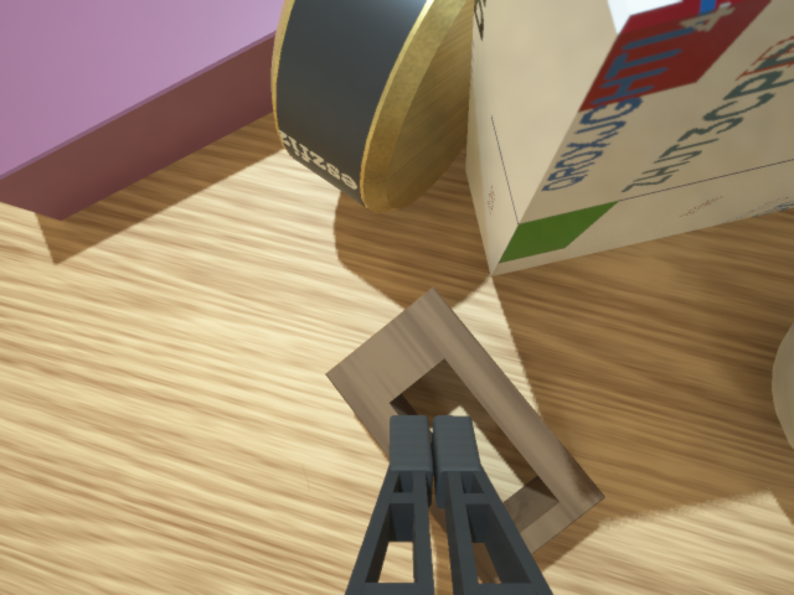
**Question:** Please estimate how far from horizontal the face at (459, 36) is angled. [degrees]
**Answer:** 90 deg.

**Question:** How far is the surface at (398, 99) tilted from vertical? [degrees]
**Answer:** 34 deg.

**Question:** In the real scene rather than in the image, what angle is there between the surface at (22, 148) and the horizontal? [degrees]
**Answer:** 0 deg.

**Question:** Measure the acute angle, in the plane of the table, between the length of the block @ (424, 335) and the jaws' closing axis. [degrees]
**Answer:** 51 deg.

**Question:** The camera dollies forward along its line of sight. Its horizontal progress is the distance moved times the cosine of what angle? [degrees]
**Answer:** 82 deg.

